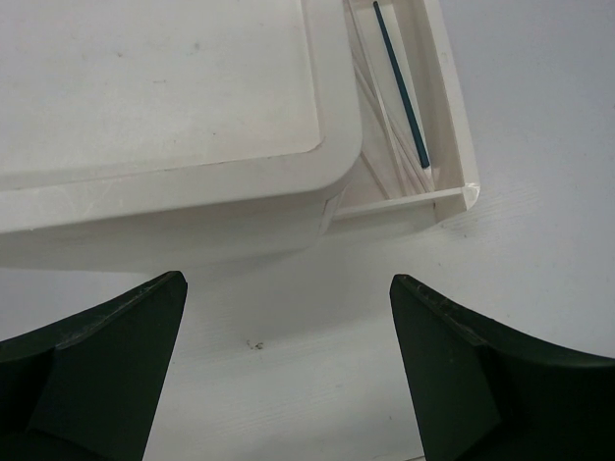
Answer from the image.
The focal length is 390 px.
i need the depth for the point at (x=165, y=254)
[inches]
around 9.4 in
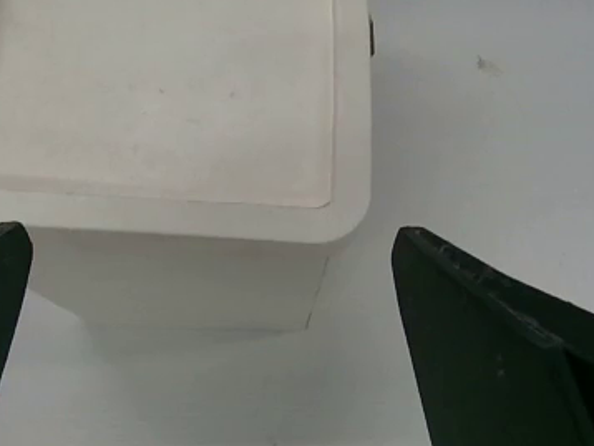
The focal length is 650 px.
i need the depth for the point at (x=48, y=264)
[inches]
around 11.9 in
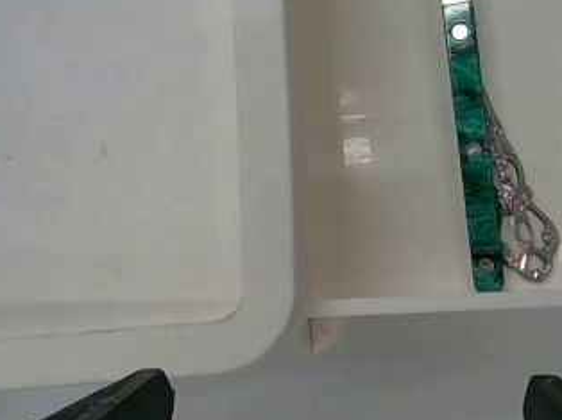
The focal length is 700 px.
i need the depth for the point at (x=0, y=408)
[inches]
around 19.4 in
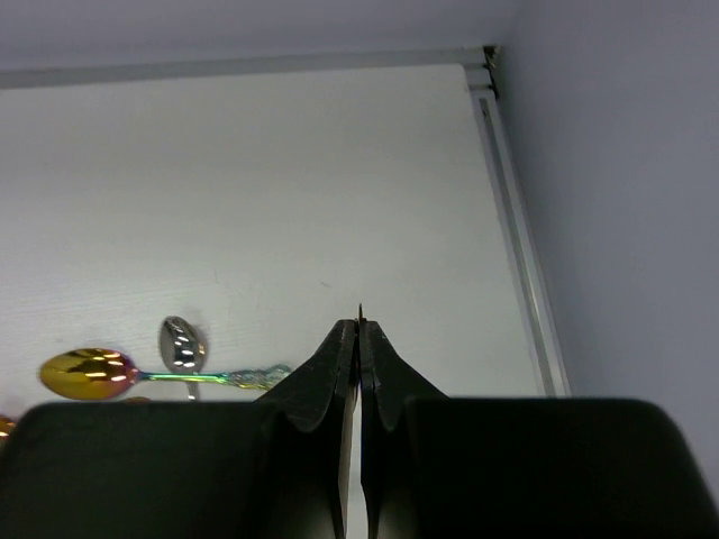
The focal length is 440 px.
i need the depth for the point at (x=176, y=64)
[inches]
around 19.0 in
